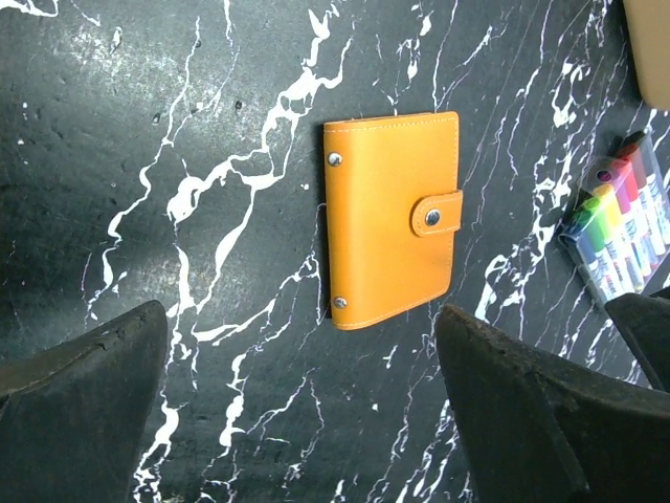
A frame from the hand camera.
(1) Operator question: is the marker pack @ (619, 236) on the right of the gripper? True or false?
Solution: true
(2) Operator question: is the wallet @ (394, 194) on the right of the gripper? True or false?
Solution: true
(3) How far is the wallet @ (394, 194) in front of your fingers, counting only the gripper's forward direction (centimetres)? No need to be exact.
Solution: 8 centimetres
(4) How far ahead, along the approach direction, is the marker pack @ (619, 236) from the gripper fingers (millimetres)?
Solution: 155 millimetres
